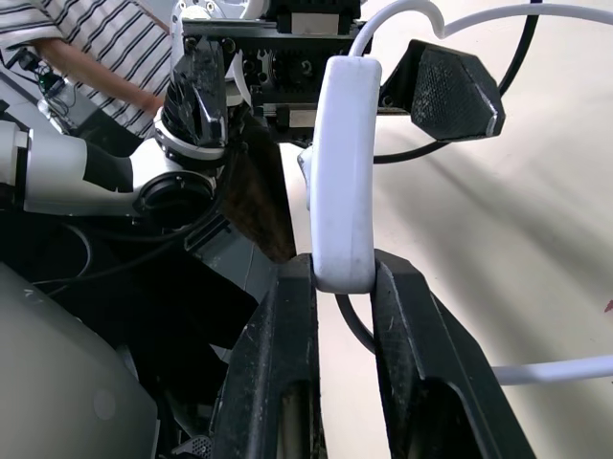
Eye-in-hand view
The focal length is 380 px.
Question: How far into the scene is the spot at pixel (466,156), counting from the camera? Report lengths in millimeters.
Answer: 276

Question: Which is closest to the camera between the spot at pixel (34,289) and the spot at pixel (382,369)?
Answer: spot at pixel (382,369)

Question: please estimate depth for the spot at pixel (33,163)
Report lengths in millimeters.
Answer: 279

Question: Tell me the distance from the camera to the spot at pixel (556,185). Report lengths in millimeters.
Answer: 219

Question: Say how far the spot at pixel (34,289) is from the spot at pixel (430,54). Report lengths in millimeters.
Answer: 291

